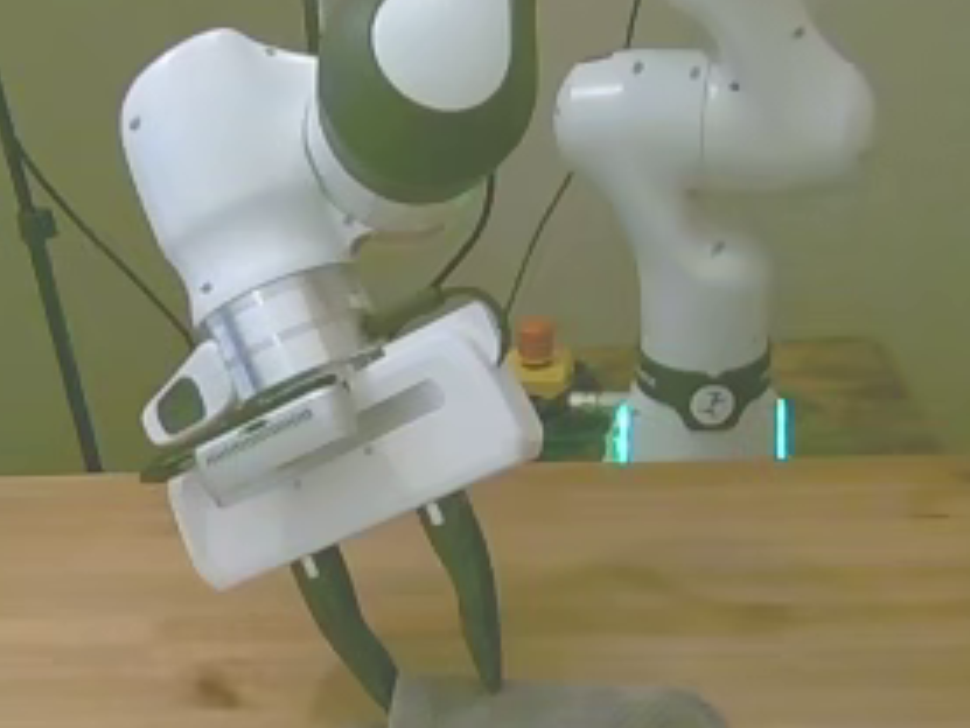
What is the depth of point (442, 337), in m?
0.653
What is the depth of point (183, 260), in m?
0.671
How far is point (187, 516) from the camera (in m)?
0.719
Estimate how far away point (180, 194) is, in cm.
65.5
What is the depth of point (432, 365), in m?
0.657
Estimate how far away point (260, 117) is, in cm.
66.3
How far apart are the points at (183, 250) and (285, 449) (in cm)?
10.8
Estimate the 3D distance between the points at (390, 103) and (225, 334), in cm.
14.2
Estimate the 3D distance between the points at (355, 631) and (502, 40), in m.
0.297
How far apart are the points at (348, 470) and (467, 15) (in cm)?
21.9
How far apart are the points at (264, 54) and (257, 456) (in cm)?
19.9
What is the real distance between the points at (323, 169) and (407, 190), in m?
0.070
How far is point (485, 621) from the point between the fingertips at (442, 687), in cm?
4.9
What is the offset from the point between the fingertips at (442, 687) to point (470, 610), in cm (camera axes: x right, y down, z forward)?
1.5, -4.1, -2.8
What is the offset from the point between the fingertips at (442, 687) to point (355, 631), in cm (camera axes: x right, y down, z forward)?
-4.6, -2.9, 0.3
